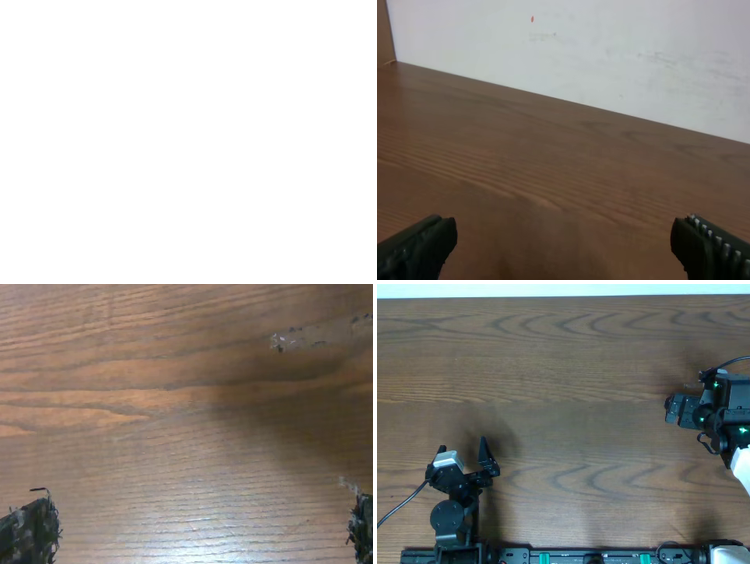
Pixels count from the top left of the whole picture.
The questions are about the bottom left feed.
How far apart are the fingertips and the pale scuff at (328,331)? Answer in centimetres. Format: JSON
Answer: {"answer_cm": 17}
